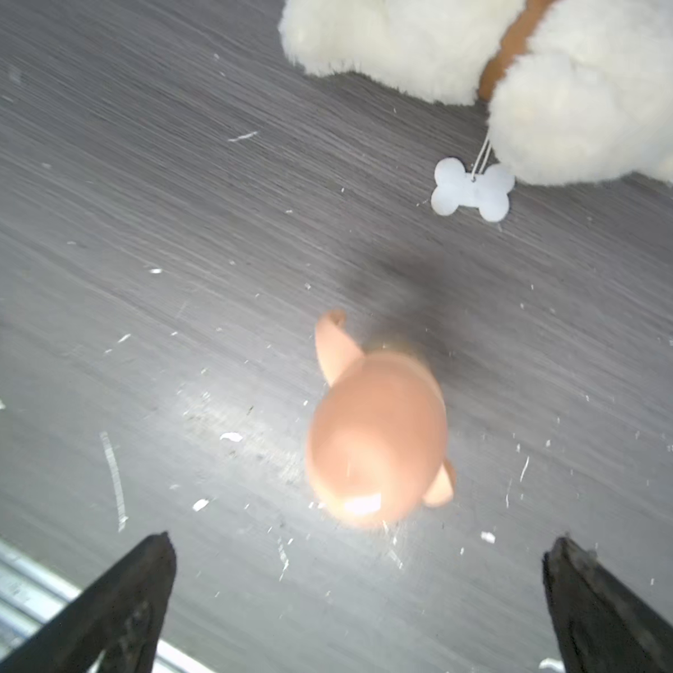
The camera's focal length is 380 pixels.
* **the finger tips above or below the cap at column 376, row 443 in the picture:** Below.
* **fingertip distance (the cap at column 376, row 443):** 0.050 m.
